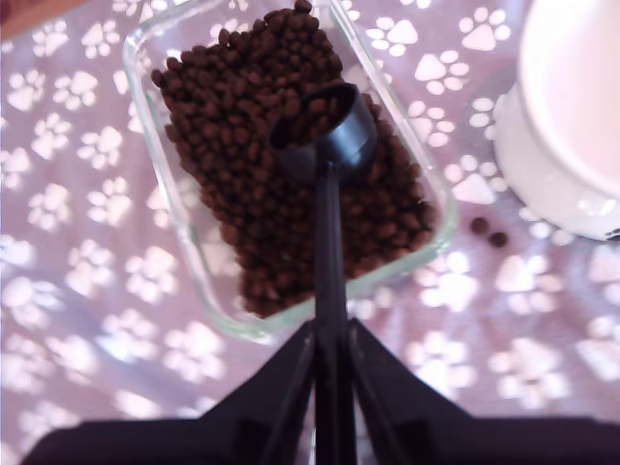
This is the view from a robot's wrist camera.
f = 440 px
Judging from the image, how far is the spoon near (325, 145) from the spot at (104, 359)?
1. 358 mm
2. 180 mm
2. 180 mm
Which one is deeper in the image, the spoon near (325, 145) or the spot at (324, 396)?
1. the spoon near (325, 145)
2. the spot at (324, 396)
1. the spoon near (325, 145)
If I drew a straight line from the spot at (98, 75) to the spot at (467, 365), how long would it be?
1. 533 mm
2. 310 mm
2. 310 mm
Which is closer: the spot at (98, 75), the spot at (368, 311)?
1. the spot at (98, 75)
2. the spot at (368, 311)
2. the spot at (368, 311)
